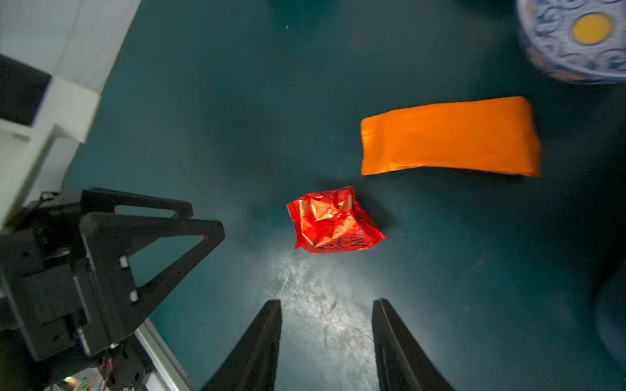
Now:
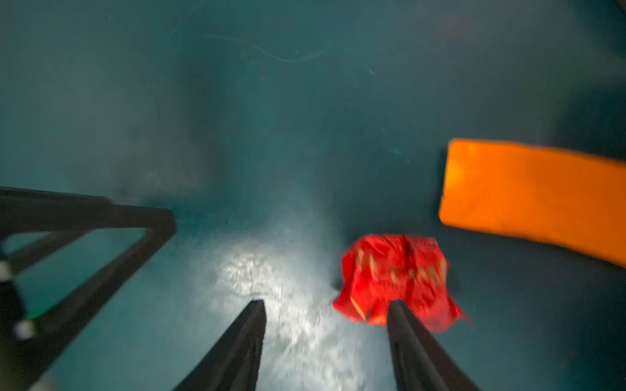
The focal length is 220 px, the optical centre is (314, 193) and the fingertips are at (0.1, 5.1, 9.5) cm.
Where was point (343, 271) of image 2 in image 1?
[292, 216]
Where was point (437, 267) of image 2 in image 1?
[347, 200]
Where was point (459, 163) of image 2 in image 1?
[368, 132]
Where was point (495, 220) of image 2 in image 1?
[392, 164]
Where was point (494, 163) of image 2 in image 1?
[388, 126]
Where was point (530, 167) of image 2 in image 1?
[410, 122]
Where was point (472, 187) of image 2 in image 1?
[377, 146]
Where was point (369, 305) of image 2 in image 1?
[316, 236]
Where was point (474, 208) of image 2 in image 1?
[380, 159]
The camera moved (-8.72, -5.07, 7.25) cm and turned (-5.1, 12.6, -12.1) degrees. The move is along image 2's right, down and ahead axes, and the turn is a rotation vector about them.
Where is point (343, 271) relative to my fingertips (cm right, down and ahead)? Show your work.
In image 1: (292, 216)
Lens distortion: small
Corrected for the turn = (292, 216) rotated by (5.1, -12.6, 12.1) degrees = (239, 186)
Parallax in x = 239 - 343 = -104 px
Pixels from centre = 239 - 314 = -75 px
Depth = (focal length · move right - pixels from centre · move ahead) / parallax = (220 · (-8.72) - (-75) · 7.25) / (-104) = (-1918.4 - (-543.75)) / (-104) = -1374.65 / (-104) = 13.2 cm
Right of the camera ≈ 1.8 cm
Down from the camera ≈ 4.4 cm
Offset = (right, down, depth) - fingertips = (1.8, 4.4, 13.2) - (0.1, 5.1, 9.5) = (1.7, -0.7, 3.7) cm
Between the fingers? no
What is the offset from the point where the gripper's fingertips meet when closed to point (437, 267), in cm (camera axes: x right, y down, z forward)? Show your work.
In image 1: (347, 200)
Lens distortion: small
Corrected for the turn = (347, 200) rotated by (5.1, -12.6, 12.1) degrees = (299, 182)
Parallax in x = 299 - 437 = -138 px
Pixels from centre = 299 - 314 = -15 px
Depth = (focal length · move right - pixels from centre · move ahead) / parallax = (220 · (-8.72) - (-15) · 7.25) / (-138) = (-1918.4 - (-108.75)) / (-138) = -1809.65 / (-138) = 13.1 cm
Right of the camera ≈ 7.3 cm
Down from the camera ≈ 4.2 cm
Offset = (right, down, depth) - fingertips = (7.3, 4.2, 13.1) - (0.1, 5.1, 9.5) = (7.2, -0.9, 3.6) cm
Between the fingers? no
